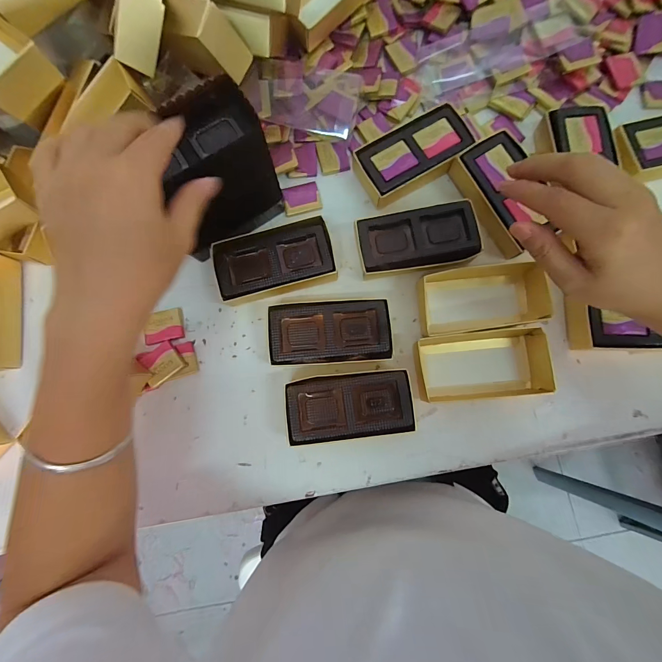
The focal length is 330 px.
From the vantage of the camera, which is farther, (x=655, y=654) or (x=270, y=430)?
(x=270, y=430)

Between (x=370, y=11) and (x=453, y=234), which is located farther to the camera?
(x=370, y=11)

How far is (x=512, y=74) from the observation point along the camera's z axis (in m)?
0.356

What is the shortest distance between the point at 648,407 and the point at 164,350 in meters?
0.474

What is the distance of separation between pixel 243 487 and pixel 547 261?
316 mm

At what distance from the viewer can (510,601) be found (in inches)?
7.83

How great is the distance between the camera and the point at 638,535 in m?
0.903

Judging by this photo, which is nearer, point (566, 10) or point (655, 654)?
point (655, 654)

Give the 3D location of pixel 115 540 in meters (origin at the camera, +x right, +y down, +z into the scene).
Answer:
(-0.151, 0.146, 0.228)

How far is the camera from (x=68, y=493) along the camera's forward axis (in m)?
0.206

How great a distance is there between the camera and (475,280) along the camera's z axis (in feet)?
1.116

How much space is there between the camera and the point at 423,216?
0.312 metres

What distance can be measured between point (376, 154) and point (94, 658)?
1.393 ft

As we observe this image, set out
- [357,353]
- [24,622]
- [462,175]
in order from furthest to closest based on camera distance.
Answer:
1. [462,175]
2. [357,353]
3. [24,622]

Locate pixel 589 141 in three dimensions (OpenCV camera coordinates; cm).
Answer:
(25.4, -18.6, 32.0)

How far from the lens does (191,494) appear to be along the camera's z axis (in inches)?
12.35

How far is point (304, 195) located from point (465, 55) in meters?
0.244

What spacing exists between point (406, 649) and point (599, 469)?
1159mm

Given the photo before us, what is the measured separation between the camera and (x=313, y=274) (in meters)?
0.314

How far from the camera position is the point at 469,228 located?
12.05 inches

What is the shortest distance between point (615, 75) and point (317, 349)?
45.3cm

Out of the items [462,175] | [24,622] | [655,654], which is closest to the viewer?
[655,654]

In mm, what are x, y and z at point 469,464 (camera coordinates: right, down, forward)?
(132, 127, 310)
